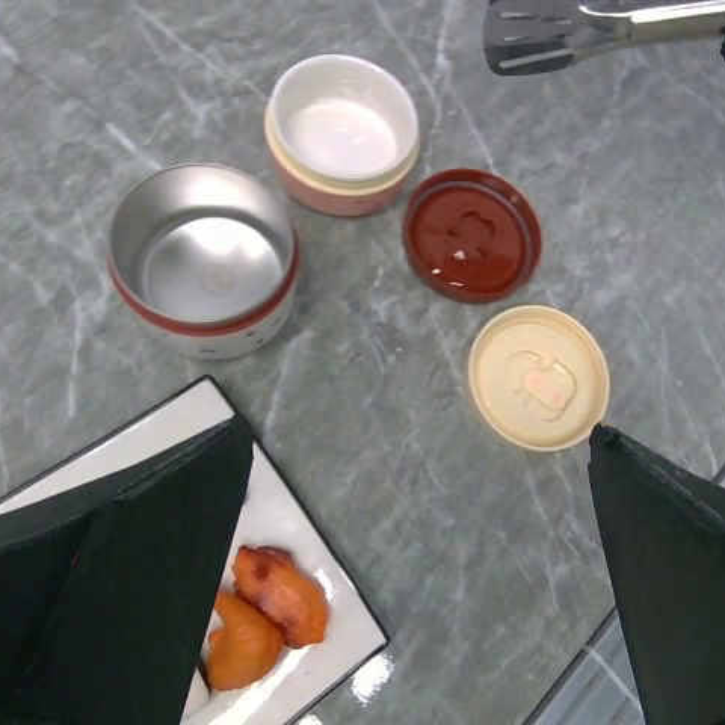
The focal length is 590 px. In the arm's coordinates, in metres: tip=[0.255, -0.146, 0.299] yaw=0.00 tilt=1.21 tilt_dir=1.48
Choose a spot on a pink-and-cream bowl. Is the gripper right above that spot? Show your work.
Pink-and-cream bowl: pixel (342, 129)
Spot straight below the gripper: (342, 514)
Error right in the picture: about -0.021 m
Error up in the picture: about 0.304 m
Picture right, in the arm's axes = (cos(yaw), sin(yaw)) = (cos(0.00), sin(0.00)) = (1.000, 0.000)
Picture up, in the arm's axes = (-sin(yaw), cos(yaw)) = (0.000, 1.000)
Move = error right * picture right + error up * picture up = -0.021 * (1.000, 0.000) + 0.304 * (0.000, 1.000) = (-0.021, 0.304) m
Goal = tip + move = (0.255, -0.146) + (-0.021, 0.304) = (0.234, 0.158) m
Length of the move = sqrt((-0.021)^2 + 0.304^2) = 0.305 m
Lined up (within 0.02 m)? 0.305 >= 0.02, so no
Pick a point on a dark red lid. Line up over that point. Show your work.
Dark red lid: pixel (472, 233)
Spot straight below the gripper: (342, 514)
Error right in the picture: about 0.093 m
Error up in the picture: about 0.232 m
Picture right, in the arm's axes = (cos(yaw), sin(yaw)) = (cos(0.00), sin(0.00)) = (1.000, 0.000)
Picture up, in the arm's axes = (-sin(yaw), cos(yaw)) = (0.000, 1.000)
Move = error right * picture right + error up * picture up = 0.093 * (1.000, 0.000) + 0.232 * (0.000, 1.000) = (0.093, 0.232) m
Goal = tip + move = (0.255, -0.146) + (0.093, 0.232) = (0.348, 0.086) m
Length of the move = sqrt(0.093^2 + 0.232^2) = 0.250 m
Lined up before the move (within 0.02 m)? 0.250 >= 0.02, so no
